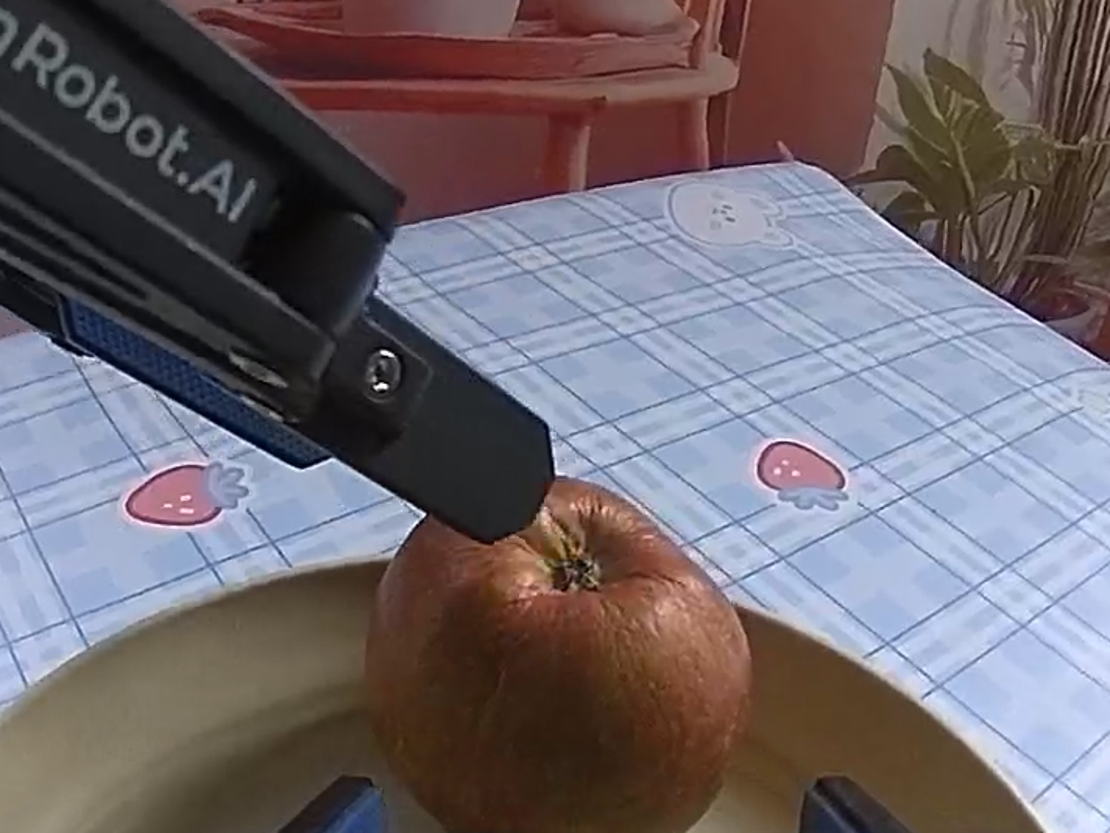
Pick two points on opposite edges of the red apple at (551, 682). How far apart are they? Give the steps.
Actual size ≈ 5.8 cm
Endpoints: (378, 735), (741, 626)
Apparent size = √((741 - 378)² + (735 - 626)²) = 379 px
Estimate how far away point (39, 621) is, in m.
0.24
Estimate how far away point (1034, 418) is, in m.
0.34
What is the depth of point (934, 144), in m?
0.86
